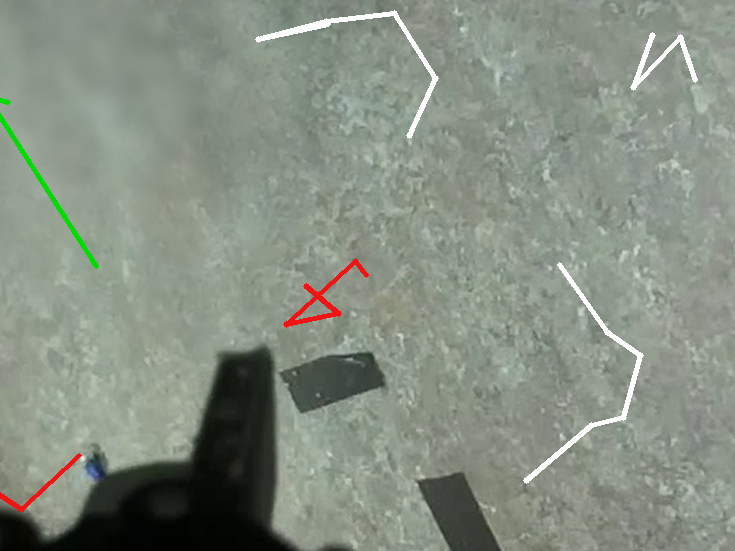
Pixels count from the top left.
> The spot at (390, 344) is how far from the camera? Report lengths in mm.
1062mm.
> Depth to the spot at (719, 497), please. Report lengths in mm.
About 1040mm from the camera.
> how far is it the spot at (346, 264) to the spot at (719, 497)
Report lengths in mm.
Somewhere around 423mm.
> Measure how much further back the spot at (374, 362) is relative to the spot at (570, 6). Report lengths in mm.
Looks like 180mm.
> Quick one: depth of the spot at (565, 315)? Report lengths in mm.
That's 1004mm.
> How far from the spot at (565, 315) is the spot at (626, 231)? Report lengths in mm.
approx 101mm
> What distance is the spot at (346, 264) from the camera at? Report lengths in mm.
I'd say 1038mm.
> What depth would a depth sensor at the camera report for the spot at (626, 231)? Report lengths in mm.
957mm.
